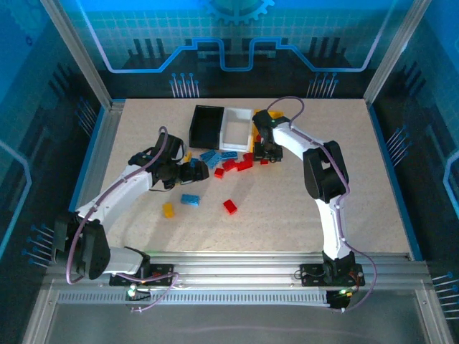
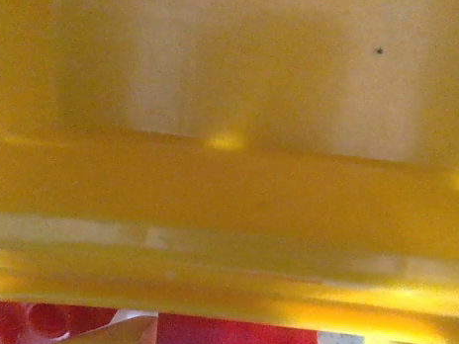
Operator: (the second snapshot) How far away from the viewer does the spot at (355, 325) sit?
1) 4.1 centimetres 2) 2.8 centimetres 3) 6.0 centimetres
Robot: 3) 6.0 centimetres
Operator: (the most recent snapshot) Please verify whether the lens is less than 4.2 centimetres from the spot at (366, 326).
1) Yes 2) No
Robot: 2) No
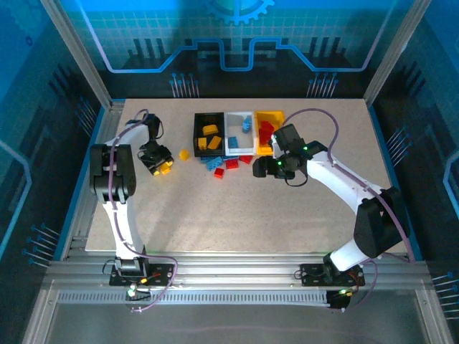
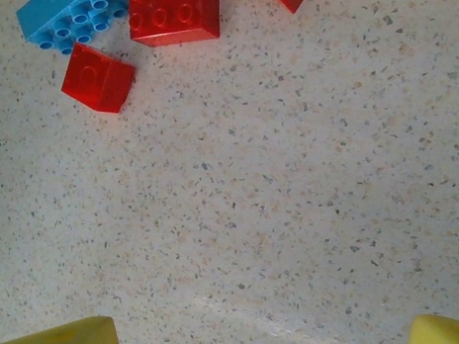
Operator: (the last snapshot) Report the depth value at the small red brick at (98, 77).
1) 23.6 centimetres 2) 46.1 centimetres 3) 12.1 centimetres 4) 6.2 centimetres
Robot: 1) 23.6 centimetres
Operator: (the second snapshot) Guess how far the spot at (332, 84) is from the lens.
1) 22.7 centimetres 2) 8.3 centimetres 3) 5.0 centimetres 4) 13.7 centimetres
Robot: 2) 8.3 centimetres
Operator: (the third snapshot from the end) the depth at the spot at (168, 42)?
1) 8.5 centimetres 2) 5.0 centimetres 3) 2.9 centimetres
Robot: 1) 8.5 centimetres
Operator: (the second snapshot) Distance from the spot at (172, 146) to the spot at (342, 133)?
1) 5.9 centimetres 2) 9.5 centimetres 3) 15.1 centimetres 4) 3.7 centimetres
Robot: 4) 3.7 centimetres
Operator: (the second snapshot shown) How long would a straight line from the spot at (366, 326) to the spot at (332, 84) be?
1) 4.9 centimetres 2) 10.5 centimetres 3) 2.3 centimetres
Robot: 1) 4.9 centimetres
